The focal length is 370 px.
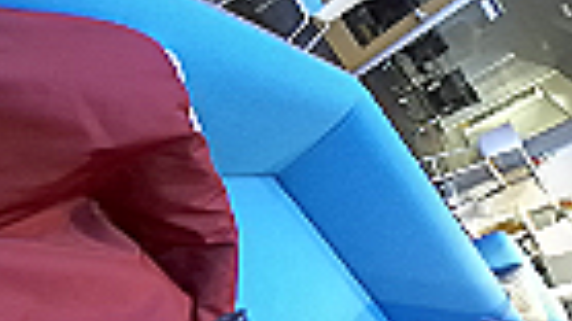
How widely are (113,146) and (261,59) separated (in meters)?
0.317

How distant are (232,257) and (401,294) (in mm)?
748

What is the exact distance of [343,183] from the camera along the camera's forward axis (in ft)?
3.192

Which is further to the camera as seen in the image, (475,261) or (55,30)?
(475,261)

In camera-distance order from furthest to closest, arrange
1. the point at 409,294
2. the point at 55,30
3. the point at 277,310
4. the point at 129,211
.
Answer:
the point at 409,294 → the point at 277,310 → the point at 129,211 → the point at 55,30

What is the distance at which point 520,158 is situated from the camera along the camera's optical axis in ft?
9.910

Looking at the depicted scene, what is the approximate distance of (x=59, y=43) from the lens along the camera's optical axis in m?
0.340

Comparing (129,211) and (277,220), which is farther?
(277,220)

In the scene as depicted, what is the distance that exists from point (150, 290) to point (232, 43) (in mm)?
357

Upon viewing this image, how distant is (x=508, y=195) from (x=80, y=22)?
141.60 inches

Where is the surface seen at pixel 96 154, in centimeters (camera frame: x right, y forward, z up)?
(-18.6, 36.8, 0.6)

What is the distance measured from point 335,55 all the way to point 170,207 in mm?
3255

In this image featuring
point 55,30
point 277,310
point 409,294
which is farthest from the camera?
point 409,294

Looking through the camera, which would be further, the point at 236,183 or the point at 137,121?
the point at 236,183

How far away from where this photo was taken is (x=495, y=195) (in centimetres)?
323.8

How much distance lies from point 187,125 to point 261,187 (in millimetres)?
529

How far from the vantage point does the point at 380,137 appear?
0.933 meters

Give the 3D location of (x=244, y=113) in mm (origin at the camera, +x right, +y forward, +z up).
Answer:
(-74, 672, 85)

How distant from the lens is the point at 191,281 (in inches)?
18.67

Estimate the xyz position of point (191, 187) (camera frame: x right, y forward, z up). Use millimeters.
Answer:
(-116, 455, -33)

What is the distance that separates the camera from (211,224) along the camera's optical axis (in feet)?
1.528

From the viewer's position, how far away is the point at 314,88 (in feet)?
2.522

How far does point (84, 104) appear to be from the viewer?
0.346m
